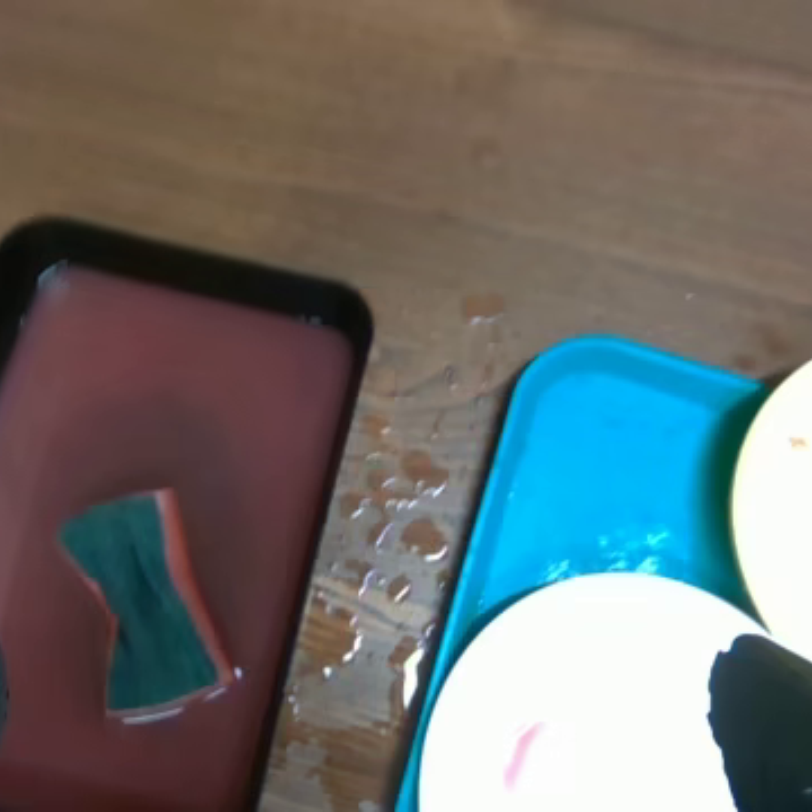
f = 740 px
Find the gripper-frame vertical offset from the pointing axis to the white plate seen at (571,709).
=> down by 196 mm
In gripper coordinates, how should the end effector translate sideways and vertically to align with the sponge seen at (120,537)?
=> left by 105 mm, down by 119 mm
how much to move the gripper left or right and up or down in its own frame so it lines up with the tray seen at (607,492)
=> right by 124 mm, down by 127 mm
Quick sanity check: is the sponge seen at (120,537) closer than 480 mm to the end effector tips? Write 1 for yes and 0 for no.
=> 1
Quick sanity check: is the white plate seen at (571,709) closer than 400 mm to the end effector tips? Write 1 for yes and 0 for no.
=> 1
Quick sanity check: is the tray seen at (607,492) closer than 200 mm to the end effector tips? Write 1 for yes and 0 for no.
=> 0
